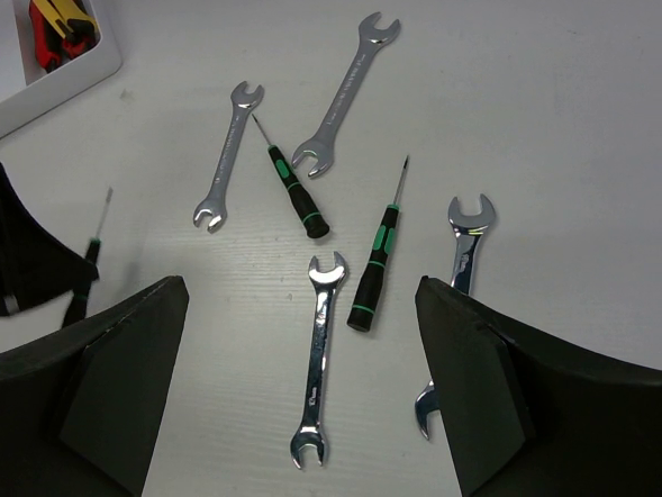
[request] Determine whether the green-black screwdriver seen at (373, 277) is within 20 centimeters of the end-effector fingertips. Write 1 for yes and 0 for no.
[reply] 1
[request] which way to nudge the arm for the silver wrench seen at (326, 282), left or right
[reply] right
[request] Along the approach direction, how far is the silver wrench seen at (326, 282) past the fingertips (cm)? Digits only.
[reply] 10.3
